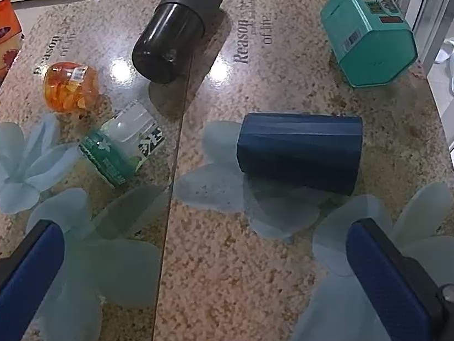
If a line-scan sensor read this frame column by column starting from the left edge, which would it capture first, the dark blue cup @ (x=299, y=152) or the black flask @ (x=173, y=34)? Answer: the black flask
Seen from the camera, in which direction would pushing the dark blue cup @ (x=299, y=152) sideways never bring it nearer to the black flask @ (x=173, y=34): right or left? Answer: right
